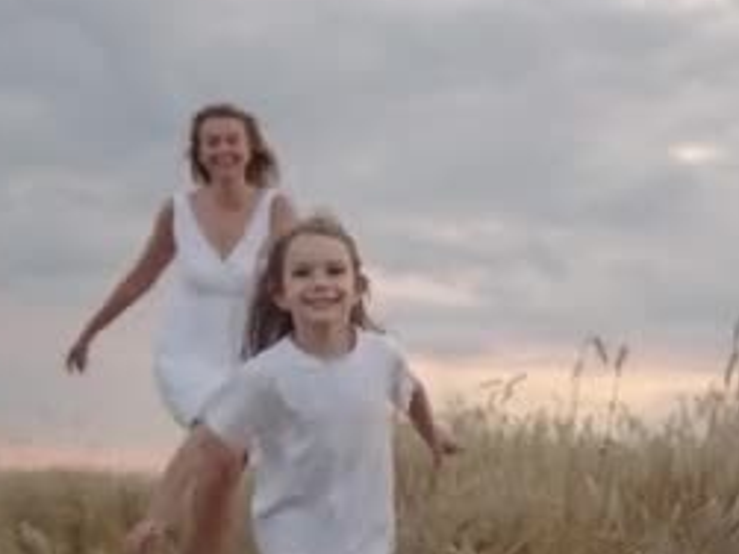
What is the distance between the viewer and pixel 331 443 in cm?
410

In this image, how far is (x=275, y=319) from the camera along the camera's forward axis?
4.78 meters

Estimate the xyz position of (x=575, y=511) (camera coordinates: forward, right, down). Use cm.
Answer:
(436, 51, 58)

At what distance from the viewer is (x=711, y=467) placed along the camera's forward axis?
5438 mm

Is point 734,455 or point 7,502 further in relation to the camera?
point 7,502

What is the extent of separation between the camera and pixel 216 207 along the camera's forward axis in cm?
650

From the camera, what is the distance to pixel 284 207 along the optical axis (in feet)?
21.1

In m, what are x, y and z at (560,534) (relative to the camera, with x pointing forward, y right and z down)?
(4.48, 0.49, 0.66)

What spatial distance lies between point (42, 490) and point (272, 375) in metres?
5.36

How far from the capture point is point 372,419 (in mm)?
4160

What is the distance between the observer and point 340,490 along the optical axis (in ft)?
13.5

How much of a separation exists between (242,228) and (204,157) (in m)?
0.31

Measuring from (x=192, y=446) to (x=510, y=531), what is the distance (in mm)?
1836

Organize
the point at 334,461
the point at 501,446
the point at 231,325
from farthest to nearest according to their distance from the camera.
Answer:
1. the point at 501,446
2. the point at 231,325
3. the point at 334,461

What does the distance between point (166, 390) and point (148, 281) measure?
0.84 metres

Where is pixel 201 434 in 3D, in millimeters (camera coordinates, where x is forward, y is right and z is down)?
(4742, -451, 424)

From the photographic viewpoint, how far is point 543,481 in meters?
6.98

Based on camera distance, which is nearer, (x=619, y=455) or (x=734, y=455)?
(x=734, y=455)

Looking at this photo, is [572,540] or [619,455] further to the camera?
[619,455]

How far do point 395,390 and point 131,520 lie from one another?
457 cm

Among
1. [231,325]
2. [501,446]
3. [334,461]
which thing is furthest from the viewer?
[501,446]

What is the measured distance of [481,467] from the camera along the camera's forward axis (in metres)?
7.85

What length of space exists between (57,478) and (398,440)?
2.26 m
